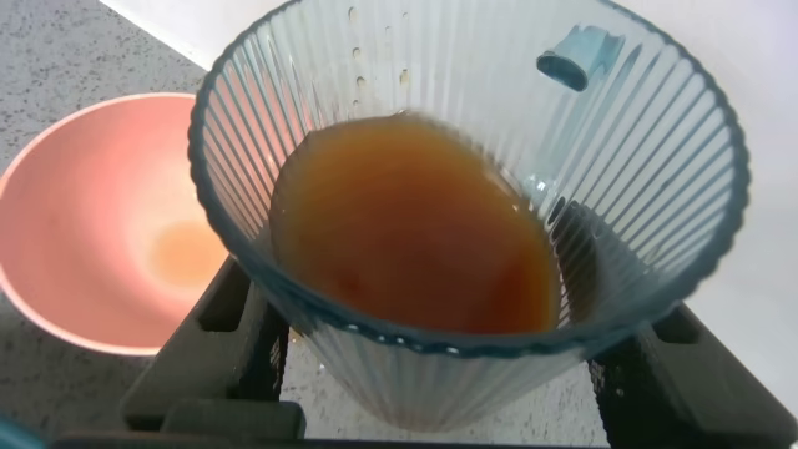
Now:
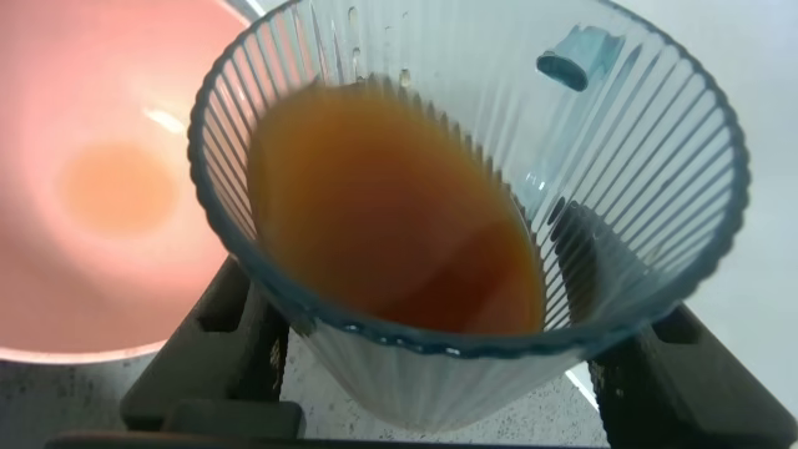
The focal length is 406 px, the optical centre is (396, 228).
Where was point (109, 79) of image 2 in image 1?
[169, 178]
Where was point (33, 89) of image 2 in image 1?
[124, 197]
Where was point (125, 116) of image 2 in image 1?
[184, 202]
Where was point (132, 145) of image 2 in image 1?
[193, 221]
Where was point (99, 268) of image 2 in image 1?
[184, 310]
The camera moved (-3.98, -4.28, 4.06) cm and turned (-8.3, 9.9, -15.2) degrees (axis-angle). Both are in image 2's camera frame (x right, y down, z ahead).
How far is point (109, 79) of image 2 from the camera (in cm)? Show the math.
Same point in image 1: (169, 178)
Lens distortion: small
Without the rotation = (169, 178) rotated by (8.3, -9.9, 15.2) degrees = (88, 28)
Disparity in y = 28 − 79 = -51 px
Pixels from centre = 28 − 228 = -200 px
Depth = (focal length × move down − pixels from centre × move ahead) / disparity = (406 × (-4.28) − (-200) × 4.06) / (-51) = (-1737.68 − (-812)) / (-51) = -925.68 / (-51) = 18.2 cm
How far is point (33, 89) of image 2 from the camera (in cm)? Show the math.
Same point in image 1: (124, 197)
Lens distortion: small
Without the rotation = (124, 197) rotated by (8.3, -9.9, 15.2) degrees = (25, 33)
Disparity in y = 33 − 89 = -56 px
Pixels from centre = 33 − 228 = -195 px
Depth = (focal length × move down − pixels from centre × move ahead) / disparity = (406 × (-4.28) − (-195) × 4.06) / (-56) = (-1737.68 − (-791.7)) / (-56) = -945.98 / (-56) = 16.9 cm
